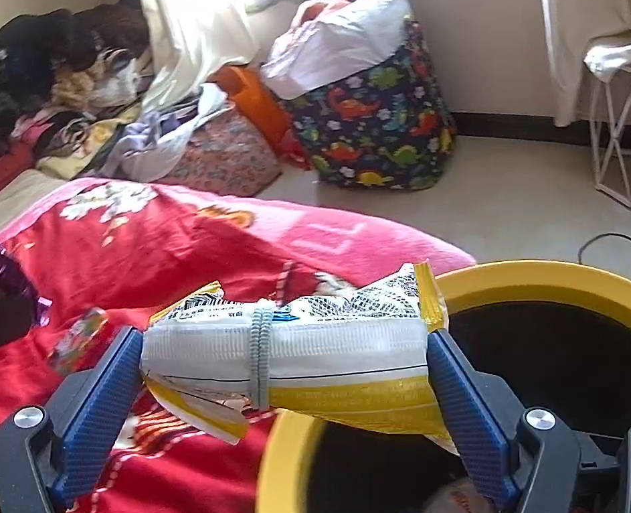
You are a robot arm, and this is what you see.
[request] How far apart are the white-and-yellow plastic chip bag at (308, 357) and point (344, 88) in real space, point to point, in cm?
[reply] 109.1
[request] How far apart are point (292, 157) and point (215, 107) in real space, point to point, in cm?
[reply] 38.9
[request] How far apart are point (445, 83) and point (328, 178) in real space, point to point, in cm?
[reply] 54.7
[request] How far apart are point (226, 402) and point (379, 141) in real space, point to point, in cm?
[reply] 114.4
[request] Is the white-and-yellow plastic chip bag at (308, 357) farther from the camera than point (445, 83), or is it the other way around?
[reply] point (445, 83)
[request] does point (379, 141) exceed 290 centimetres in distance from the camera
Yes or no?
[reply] No.
